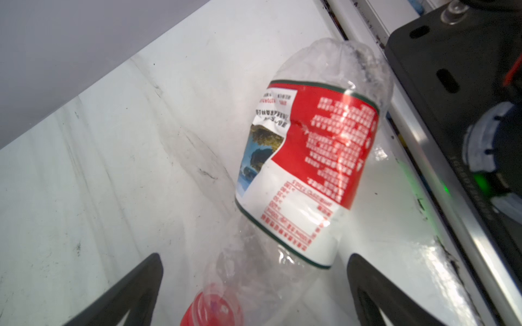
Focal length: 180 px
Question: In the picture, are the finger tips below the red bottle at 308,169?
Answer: Yes.

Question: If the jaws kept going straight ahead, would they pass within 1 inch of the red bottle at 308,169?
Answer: No.

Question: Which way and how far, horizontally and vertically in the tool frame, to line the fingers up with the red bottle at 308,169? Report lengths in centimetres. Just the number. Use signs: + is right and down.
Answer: 2.2, -5.0

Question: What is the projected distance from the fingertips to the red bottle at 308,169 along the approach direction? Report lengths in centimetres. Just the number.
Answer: 0.5

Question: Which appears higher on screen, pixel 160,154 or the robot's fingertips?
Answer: Pixel 160,154.

